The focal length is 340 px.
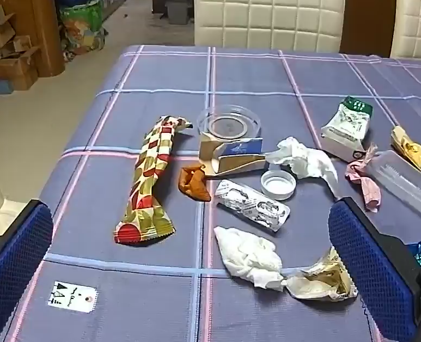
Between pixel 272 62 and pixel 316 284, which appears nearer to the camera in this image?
pixel 316 284

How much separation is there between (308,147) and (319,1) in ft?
1.676

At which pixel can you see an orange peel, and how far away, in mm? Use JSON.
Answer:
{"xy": [195, 183], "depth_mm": 363}

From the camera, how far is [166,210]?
353 millimetres

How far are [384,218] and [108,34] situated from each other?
10.107 feet

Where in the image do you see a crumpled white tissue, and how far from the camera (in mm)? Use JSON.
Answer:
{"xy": [247, 257], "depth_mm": 286}

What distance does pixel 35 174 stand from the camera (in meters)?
1.456

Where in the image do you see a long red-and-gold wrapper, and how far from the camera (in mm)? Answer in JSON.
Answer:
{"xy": [150, 180], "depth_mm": 330}

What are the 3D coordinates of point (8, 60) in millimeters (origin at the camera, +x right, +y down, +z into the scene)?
(-1368, -701, 1892)

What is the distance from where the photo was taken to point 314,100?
53.4cm

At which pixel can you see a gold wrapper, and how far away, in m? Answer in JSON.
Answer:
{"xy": [318, 277], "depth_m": 0.274}

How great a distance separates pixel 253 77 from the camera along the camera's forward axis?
59.4cm

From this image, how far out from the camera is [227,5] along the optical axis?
75.1 centimetres

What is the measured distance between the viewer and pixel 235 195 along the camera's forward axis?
0.347 meters

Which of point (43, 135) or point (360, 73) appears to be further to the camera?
point (43, 135)

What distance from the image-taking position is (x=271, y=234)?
1.091 ft

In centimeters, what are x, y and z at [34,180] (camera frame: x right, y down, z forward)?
(-82.0, 6.8, 143.2)

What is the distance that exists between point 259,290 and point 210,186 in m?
0.139

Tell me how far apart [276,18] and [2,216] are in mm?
829

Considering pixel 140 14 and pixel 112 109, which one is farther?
pixel 140 14

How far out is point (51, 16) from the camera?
6.554ft
